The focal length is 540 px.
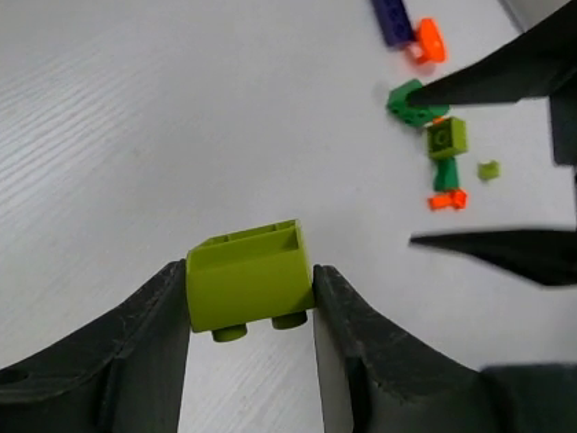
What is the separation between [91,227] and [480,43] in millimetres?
489

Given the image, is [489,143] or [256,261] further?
[489,143]

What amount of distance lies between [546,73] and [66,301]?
0.284 metres

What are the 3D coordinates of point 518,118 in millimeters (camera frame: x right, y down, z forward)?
(265, -113, 626)

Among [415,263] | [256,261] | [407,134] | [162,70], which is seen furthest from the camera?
[407,134]

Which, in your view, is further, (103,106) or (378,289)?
(378,289)

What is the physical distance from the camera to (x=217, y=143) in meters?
0.384

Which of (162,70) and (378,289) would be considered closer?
(162,70)

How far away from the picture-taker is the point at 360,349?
86 millimetres

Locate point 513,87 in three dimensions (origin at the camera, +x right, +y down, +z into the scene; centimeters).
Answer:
(11.7, -6.7, 28.3)

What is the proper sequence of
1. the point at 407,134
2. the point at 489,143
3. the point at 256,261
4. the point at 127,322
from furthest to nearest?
1. the point at 489,143
2. the point at 407,134
3. the point at 256,261
4. the point at 127,322

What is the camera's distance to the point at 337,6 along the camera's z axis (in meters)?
0.488

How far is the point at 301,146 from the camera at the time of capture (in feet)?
1.405

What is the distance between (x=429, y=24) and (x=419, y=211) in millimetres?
186

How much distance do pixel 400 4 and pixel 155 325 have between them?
0.501 meters

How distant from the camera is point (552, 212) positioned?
62.4 centimetres

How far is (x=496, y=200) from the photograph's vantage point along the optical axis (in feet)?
1.860

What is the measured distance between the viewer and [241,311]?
136mm

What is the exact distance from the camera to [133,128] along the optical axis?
34.9 centimetres

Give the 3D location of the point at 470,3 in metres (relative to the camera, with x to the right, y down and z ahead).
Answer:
(0.209, -0.245, 0.622)

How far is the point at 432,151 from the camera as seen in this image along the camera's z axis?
51.7cm

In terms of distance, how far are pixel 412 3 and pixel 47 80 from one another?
1.264 feet

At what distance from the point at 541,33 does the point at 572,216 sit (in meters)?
0.466
